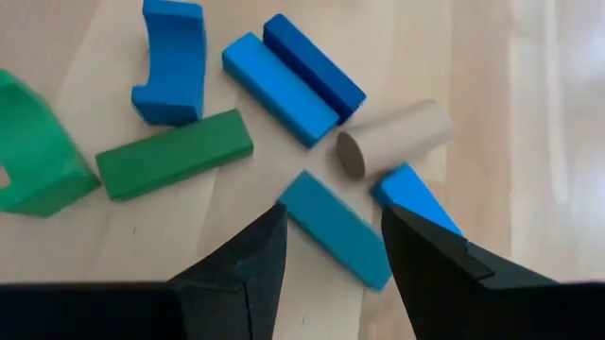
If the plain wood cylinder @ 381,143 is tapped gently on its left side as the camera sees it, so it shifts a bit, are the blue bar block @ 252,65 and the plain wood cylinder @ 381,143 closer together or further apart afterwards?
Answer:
Further apart.
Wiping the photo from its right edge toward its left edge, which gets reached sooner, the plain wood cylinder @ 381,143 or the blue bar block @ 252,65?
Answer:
The plain wood cylinder.
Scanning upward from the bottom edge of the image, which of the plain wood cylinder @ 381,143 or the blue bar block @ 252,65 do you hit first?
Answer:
The plain wood cylinder.
